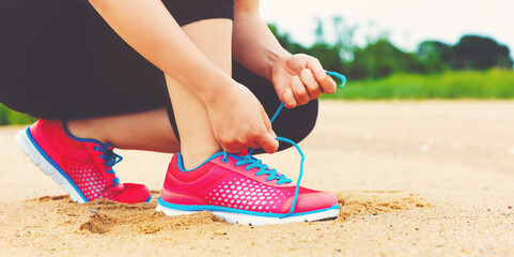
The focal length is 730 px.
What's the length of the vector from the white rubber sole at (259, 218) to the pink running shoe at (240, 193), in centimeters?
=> 4.8
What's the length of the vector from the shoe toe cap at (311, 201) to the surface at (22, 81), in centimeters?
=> 51.3
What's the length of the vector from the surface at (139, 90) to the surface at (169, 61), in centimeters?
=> 24.7
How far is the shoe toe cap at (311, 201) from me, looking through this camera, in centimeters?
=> 105.3
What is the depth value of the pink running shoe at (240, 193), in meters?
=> 1.072
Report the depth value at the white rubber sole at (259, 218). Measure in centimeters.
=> 105.2
